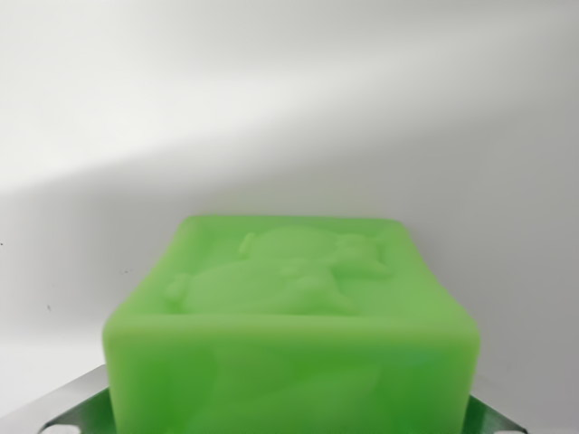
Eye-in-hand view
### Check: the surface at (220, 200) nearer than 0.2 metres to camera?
Yes.

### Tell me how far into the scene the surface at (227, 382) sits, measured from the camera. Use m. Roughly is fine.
0.07

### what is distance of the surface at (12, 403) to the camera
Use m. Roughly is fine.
0.13

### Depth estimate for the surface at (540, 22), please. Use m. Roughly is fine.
0.10

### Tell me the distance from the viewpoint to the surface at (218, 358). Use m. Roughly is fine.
0.07

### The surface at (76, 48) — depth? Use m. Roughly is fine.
0.10

